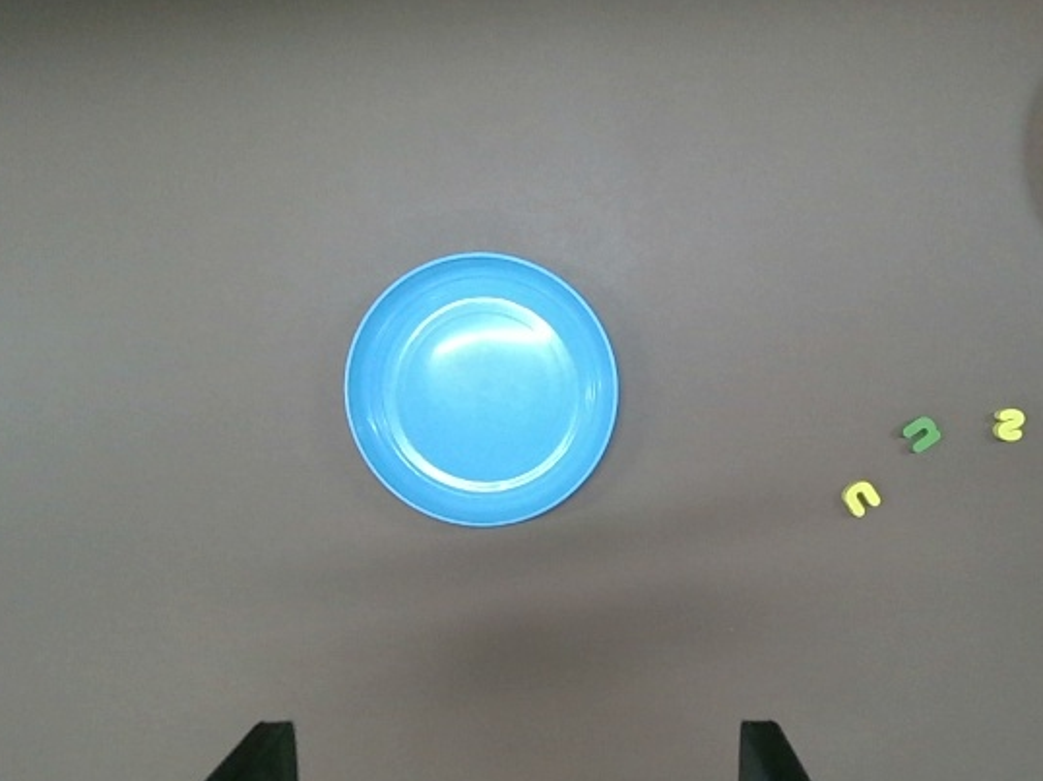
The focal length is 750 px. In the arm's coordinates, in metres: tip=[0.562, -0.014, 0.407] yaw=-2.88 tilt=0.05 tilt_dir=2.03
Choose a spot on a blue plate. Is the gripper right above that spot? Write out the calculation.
Blue plate: at (481, 373)
Going straight down, the gripper lands at: (549, 466)
Offset right in the picture ≈ -0.050 m
Offset up in the picture ≈ 0.070 m
Picture right, in the arm's axes = (cos(yaw), sin(yaw)) = (cos(-2.88), sin(-2.88)) = (-0.966, -0.259)
Picture up, in the arm's axes = (-sin(yaw), cos(yaw)) = (0.259, -0.966)
Move = offset right × picture right + offset up × picture up = -0.050 × (-0.966, -0.259) + 0.070 × (0.259, -0.966) = (0.066, -0.055) m
New position = tip + move = (0.562, -0.014) + (0.066, -0.055) = (0.628, -0.069) m
Distance to move = √(0.066² + (-0.055)²) = 0.086 m
Lined up (within 0.02 m)? 0.086 ≥ 0.02, so no
